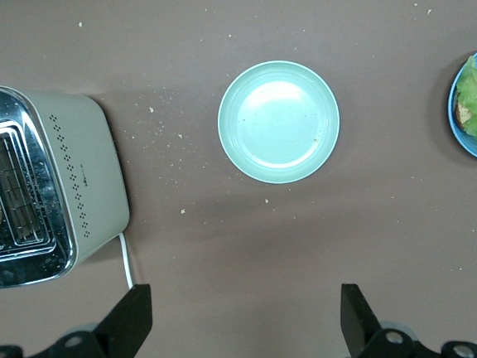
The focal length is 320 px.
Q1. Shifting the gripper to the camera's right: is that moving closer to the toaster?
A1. No

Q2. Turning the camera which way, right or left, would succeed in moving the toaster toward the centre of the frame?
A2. Left

